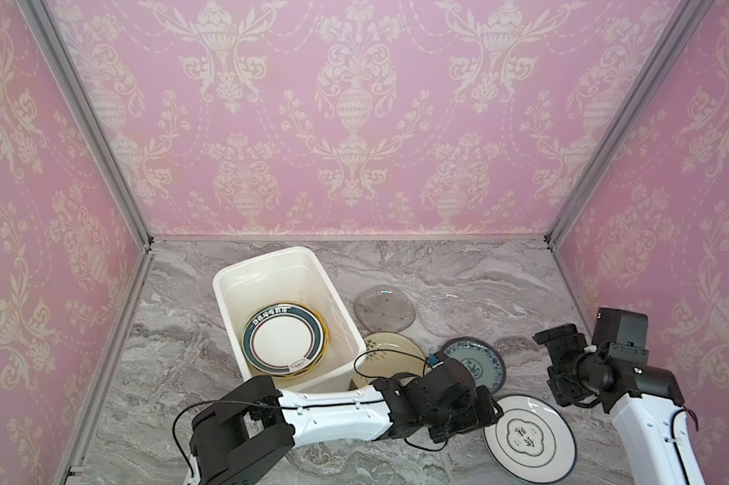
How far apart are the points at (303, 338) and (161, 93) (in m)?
0.630
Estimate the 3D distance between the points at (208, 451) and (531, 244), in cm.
107.7
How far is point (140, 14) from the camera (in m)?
0.818
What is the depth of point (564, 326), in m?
0.739
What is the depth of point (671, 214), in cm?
86.8
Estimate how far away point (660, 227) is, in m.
0.891
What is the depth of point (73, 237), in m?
0.943
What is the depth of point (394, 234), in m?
1.276
